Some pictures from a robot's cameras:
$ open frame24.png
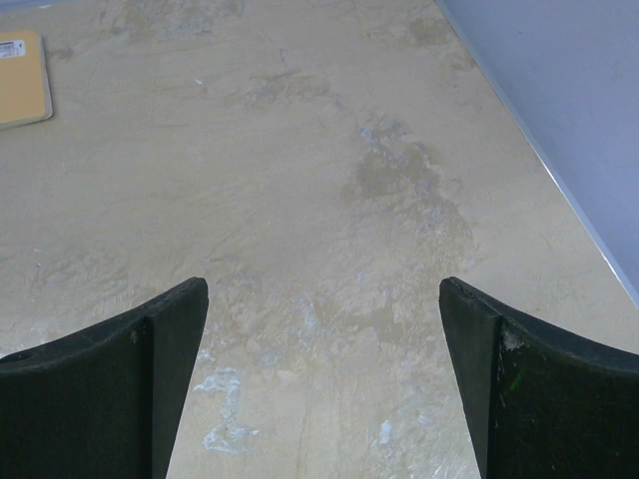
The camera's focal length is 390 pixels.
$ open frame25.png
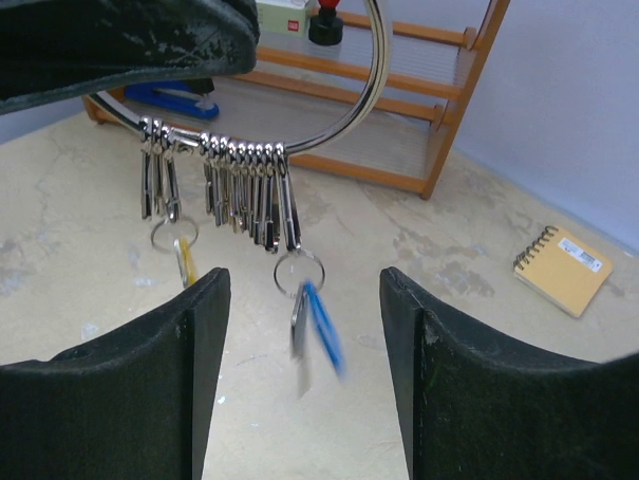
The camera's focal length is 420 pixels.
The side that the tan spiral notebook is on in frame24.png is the left.
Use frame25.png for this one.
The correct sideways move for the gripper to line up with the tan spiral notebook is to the right.
